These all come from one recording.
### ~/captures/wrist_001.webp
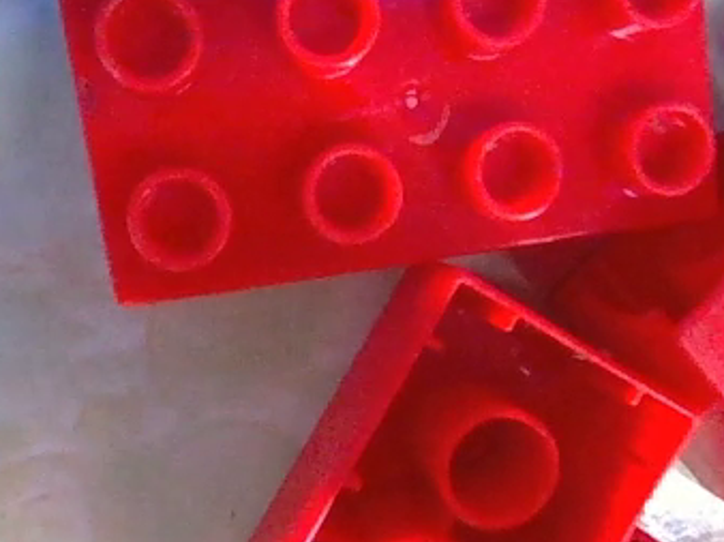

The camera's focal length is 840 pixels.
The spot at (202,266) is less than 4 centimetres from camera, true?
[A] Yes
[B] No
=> B
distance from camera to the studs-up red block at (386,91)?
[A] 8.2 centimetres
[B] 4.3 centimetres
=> A
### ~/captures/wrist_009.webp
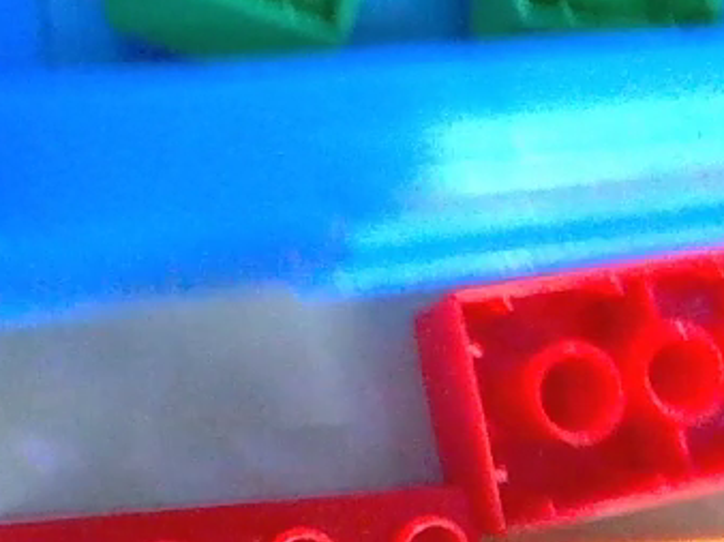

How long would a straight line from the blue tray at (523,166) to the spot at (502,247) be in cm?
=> 2.4 centimetres
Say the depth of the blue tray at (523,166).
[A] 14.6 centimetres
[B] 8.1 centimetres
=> B
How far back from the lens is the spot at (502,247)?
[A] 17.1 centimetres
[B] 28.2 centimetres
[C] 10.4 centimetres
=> C
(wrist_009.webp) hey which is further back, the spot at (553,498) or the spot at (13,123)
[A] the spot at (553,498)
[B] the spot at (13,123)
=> A
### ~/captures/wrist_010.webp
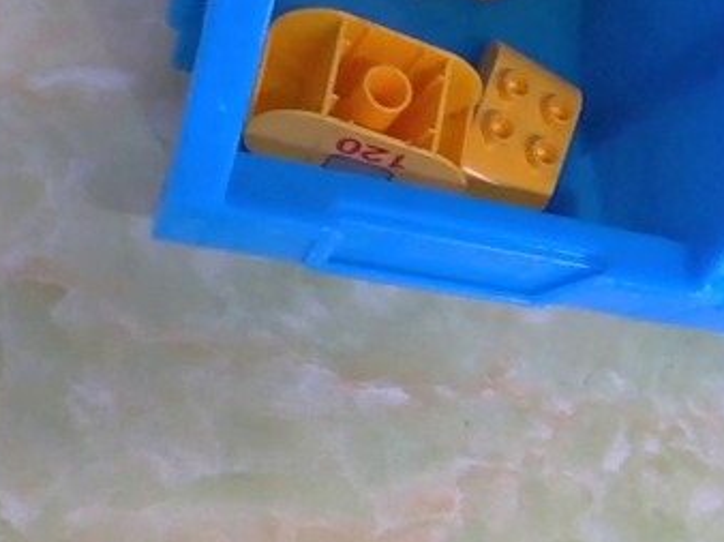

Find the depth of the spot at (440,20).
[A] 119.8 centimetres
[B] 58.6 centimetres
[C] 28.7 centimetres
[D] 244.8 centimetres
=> C
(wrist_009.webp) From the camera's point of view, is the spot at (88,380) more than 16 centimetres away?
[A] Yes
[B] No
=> B
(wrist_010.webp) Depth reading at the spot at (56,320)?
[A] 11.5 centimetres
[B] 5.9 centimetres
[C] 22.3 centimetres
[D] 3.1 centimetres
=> C
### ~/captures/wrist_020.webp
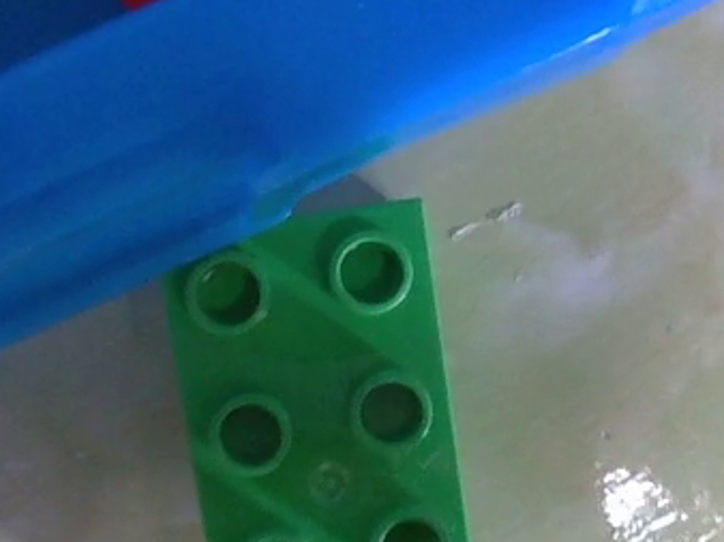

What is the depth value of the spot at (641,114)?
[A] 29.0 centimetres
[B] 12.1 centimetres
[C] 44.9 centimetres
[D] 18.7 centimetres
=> B
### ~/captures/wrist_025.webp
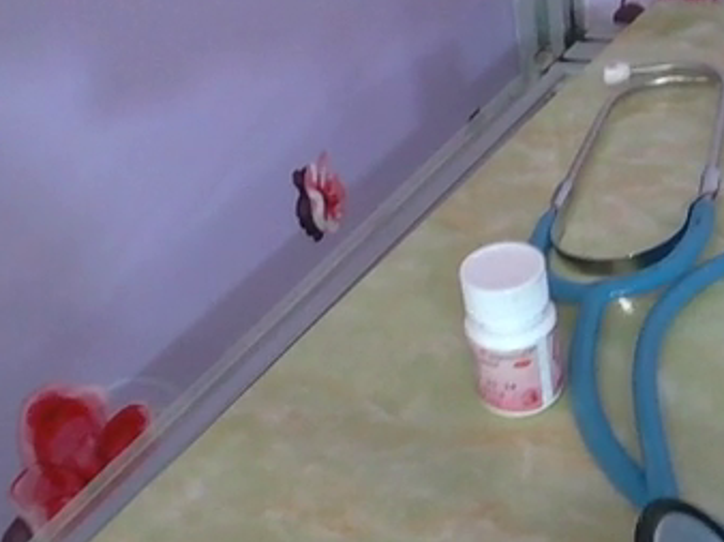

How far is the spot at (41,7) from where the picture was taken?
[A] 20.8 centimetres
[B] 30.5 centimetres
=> B
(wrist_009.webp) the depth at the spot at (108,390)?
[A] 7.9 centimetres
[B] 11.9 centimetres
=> B
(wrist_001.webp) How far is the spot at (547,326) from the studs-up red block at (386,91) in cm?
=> 2.8 centimetres
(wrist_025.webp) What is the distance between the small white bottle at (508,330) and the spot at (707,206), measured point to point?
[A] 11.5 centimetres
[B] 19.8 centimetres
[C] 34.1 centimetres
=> A
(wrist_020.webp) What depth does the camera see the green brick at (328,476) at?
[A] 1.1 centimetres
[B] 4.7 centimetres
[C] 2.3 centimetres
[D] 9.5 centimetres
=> D
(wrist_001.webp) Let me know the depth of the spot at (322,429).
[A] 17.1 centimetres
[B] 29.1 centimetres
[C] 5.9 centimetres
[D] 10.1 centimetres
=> D
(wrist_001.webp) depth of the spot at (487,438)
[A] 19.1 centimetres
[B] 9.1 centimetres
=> B
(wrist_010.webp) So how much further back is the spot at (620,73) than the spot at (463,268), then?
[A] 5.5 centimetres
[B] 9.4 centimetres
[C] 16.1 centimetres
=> A
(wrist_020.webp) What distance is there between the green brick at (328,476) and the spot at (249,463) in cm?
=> 0.9 centimetres
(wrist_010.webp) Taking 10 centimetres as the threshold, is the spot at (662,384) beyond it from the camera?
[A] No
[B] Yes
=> B
